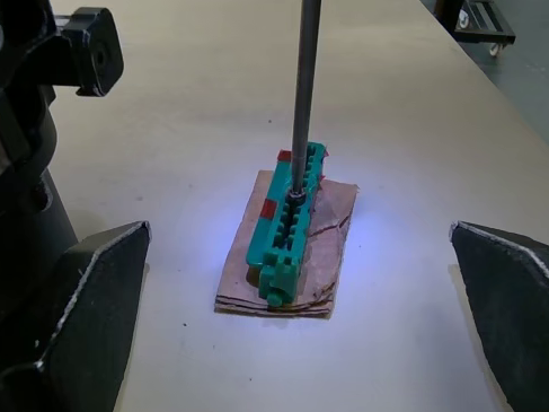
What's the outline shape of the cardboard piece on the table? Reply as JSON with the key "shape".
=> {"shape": "rectangle"}
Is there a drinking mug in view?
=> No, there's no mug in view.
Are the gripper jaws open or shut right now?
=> The gripper jaws are open.
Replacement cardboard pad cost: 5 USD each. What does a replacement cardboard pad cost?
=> A replacement cardboard pad costs 5 USD.
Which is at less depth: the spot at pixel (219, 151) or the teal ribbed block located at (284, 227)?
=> The teal ribbed block located at (284, 227).
